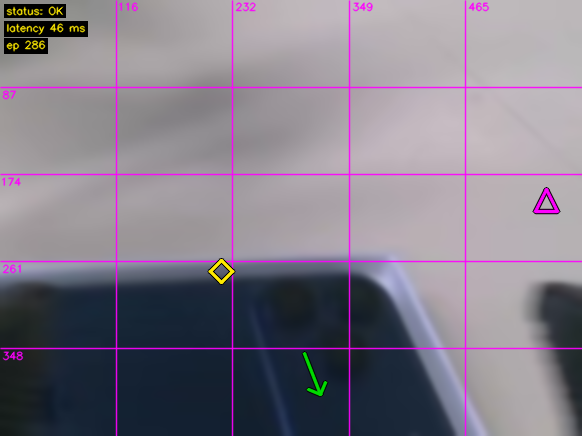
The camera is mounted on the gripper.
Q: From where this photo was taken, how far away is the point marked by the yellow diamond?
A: 24.2 cm
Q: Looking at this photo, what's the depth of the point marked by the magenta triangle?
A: 29.9 cm
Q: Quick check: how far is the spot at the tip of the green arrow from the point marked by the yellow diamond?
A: 5.4 cm
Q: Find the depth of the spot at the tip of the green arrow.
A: 20.7 cm
